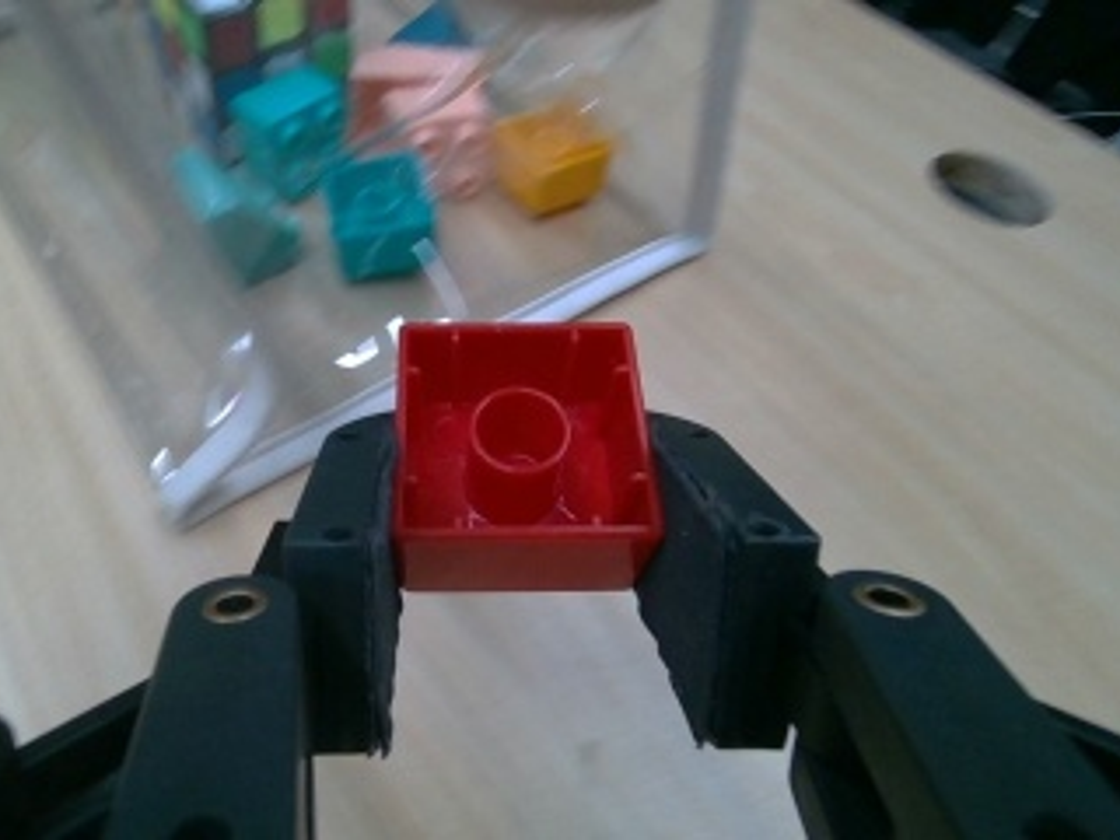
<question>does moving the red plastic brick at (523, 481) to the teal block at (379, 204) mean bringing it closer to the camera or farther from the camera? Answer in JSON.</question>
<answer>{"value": "farther"}</answer>
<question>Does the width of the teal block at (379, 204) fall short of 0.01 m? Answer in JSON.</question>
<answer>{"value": false}</answer>
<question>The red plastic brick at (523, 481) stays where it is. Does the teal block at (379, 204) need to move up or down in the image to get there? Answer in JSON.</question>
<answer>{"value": "down"}</answer>
